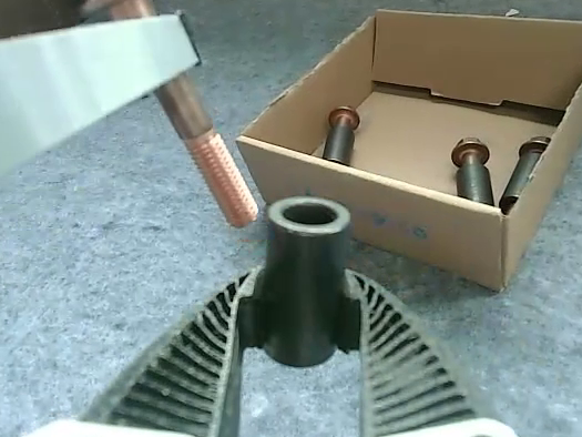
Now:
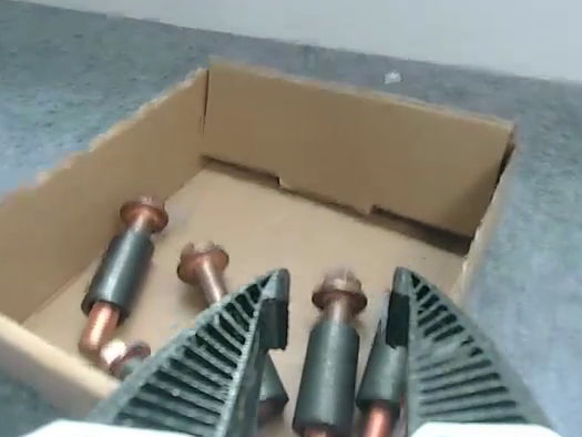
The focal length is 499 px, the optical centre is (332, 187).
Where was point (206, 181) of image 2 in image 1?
[377, 98]
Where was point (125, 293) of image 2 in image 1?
[343, 158]
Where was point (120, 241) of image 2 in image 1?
[333, 131]
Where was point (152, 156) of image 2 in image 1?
[343, 80]
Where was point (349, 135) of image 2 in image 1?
[483, 49]
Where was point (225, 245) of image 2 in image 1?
[397, 134]
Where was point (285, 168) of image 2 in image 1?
[434, 81]
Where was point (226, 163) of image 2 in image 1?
[388, 86]
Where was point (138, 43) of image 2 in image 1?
[302, 13]
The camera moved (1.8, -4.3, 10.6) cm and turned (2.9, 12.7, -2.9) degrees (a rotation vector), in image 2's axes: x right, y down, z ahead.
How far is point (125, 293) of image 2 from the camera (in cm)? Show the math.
In image 1: (343, 158)
Lens distortion: small
Without the rotation = (343, 158) rotated by (-2.9, -12.7, 2.9) degrees = (232, 181)
Parallax in y = 181 - 293 = -112 px
Pixels from centre = 181 - 187 = -6 px
Depth = (focal length * move down - pixels from centre * move ahead) / parallax = (499 * (-4.3) - (-6) * 10.6) / (-112) = (-2145.7 - (-63.6)) / (-112) = -2082.1 / (-112) = 18.6 cm
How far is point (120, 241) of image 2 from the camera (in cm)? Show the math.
In image 1: (333, 131)
Lens distortion: small
Without the rotation = (333, 131) rotated by (-2.9, -12.7, 2.9) degrees = (223, 153)
Parallax in x = 223 - 120 = 103 px
Pixels from centre = 223 - 332 = -109 px
Depth = (focal length * move right - pixels from centre * move ahead) / parallax = (499 * 1.8 - (-109) * 10.6) / 103 = (898.2 - (-1155.4)) / 103 = 2053.6 / 103 = 19.9 cm
